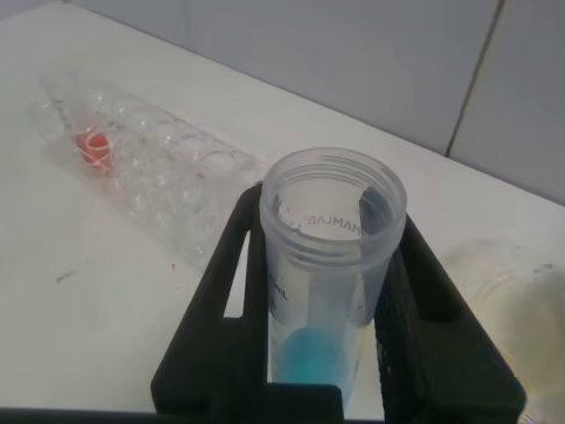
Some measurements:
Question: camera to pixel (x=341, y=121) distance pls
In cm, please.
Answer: About 45.7 cm.

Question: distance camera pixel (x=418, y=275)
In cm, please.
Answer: About 8.7 cm.

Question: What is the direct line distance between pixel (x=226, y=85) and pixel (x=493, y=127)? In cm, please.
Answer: About 33.3 cm.

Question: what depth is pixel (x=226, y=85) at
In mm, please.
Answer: About 521 mm.

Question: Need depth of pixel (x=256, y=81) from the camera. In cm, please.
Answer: About 52.2 cm.

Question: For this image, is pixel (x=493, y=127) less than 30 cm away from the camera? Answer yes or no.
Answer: No.

